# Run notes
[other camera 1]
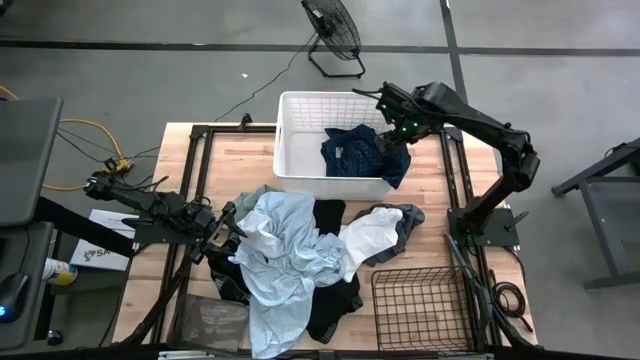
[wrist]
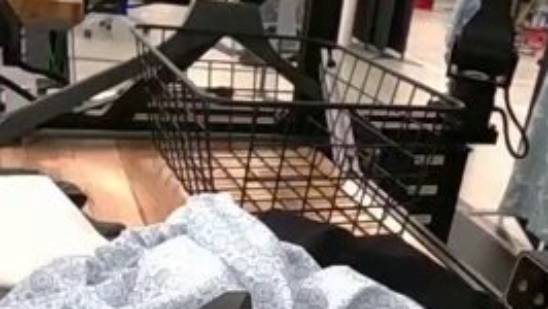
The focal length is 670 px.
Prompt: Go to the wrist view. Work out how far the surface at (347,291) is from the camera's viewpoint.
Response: 326 millimeters.

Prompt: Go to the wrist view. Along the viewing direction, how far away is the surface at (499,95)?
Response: 1000 millimeters.

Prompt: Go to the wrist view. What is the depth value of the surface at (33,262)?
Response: 430 millimeters.

